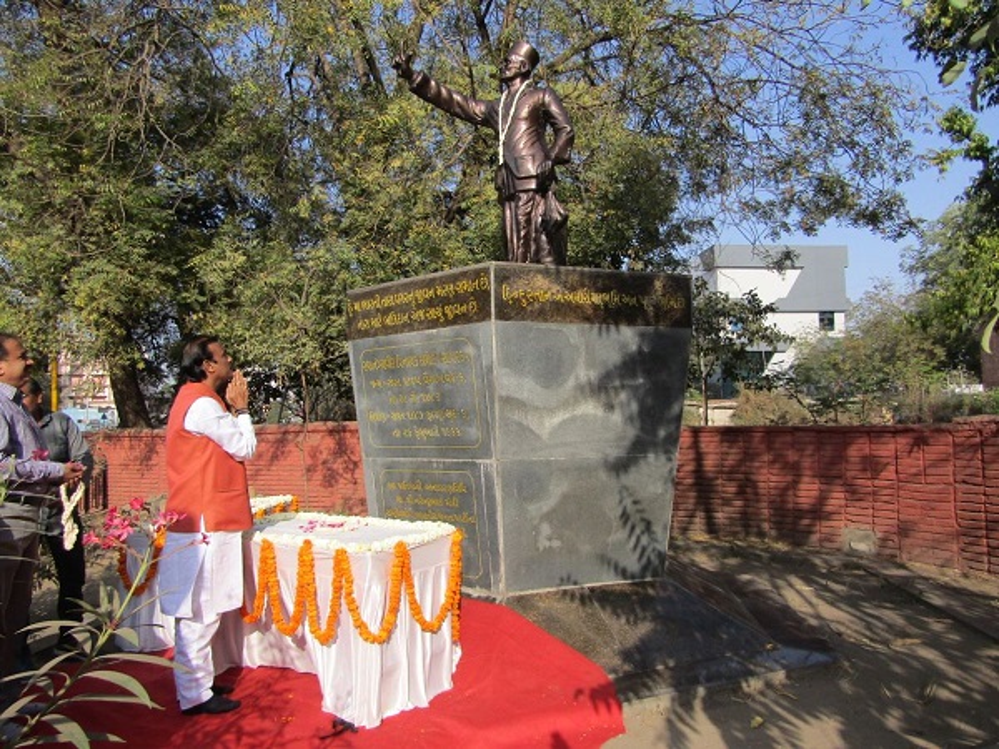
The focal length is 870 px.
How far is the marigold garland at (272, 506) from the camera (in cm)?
542.2
